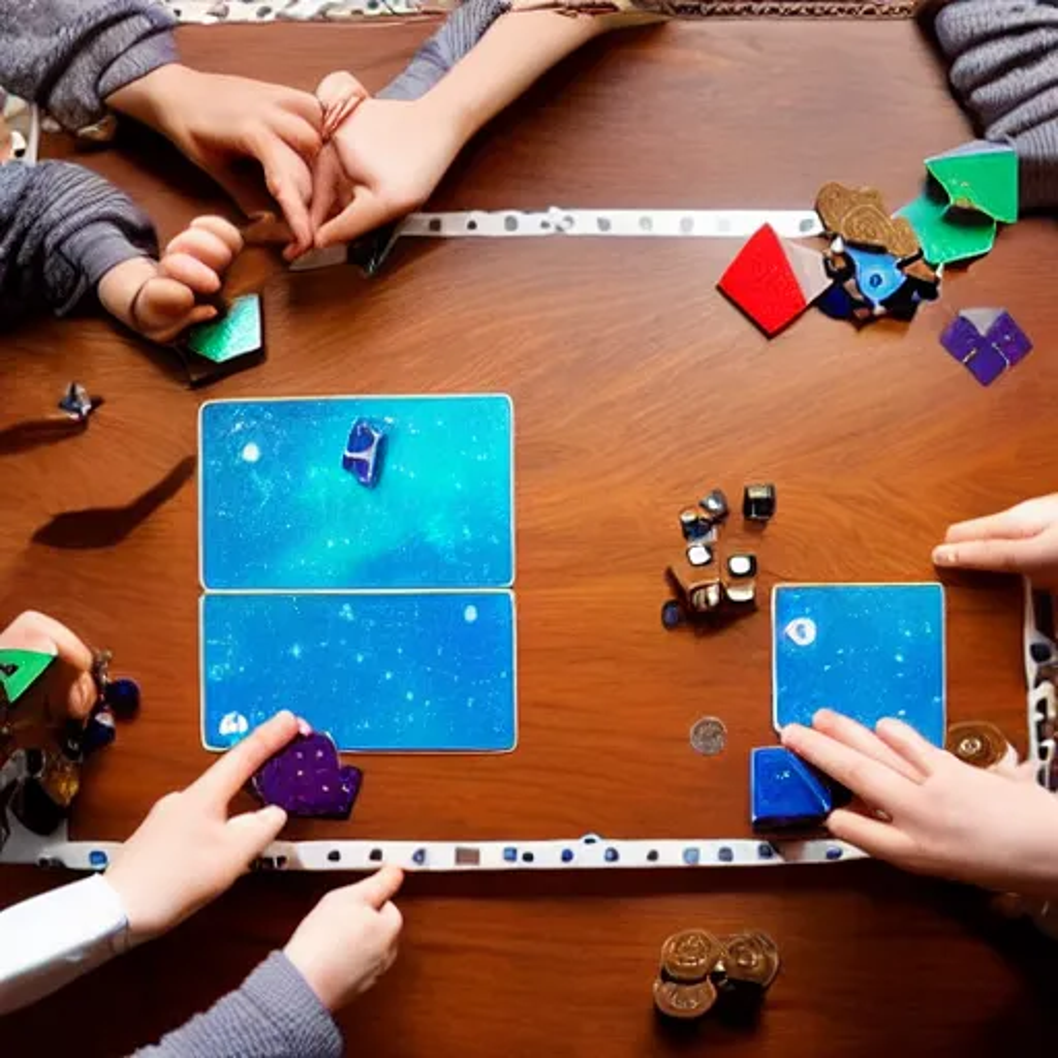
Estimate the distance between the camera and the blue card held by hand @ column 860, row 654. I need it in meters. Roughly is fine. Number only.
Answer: 1.2
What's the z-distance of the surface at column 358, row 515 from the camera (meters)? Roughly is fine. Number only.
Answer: 1.2
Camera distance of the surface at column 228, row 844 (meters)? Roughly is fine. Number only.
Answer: 1.2
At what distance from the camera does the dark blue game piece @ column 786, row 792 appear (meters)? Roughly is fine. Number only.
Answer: 1.2
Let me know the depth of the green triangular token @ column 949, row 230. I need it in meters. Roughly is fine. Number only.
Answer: 1.2
